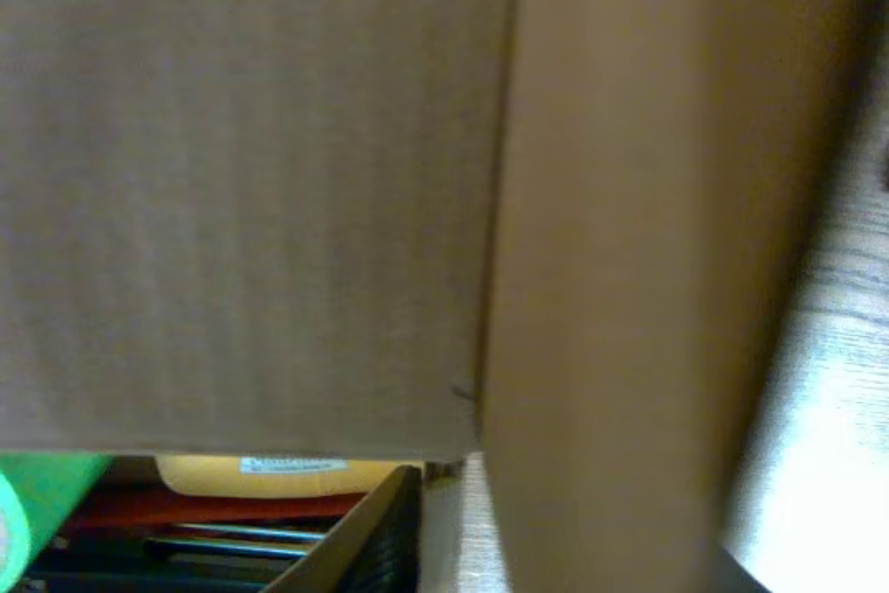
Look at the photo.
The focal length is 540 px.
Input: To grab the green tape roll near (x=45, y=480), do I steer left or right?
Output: left
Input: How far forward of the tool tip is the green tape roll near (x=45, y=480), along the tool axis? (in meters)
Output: 0.022
